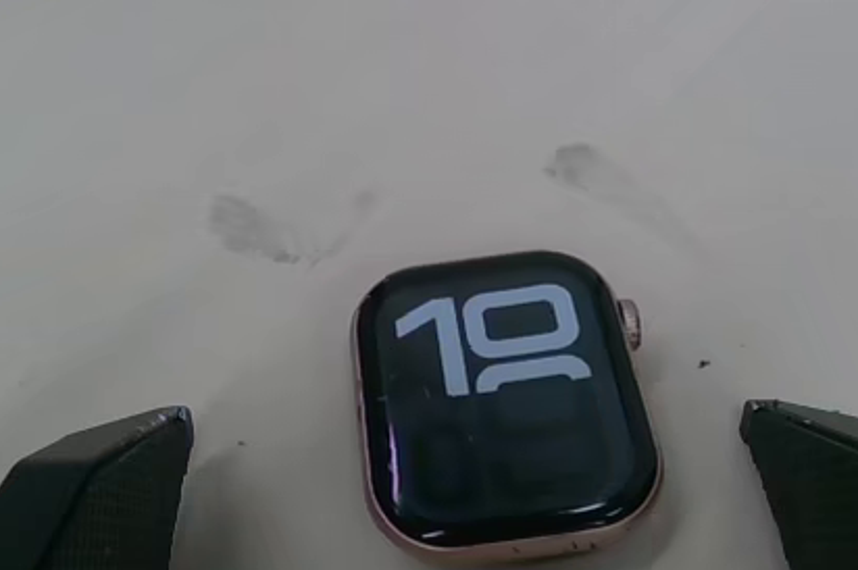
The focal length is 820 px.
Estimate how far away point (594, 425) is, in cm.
9.2
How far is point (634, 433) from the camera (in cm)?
9.2
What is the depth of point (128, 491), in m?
0.081
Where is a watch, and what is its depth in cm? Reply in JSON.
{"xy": [507, 435], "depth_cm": 9.3}
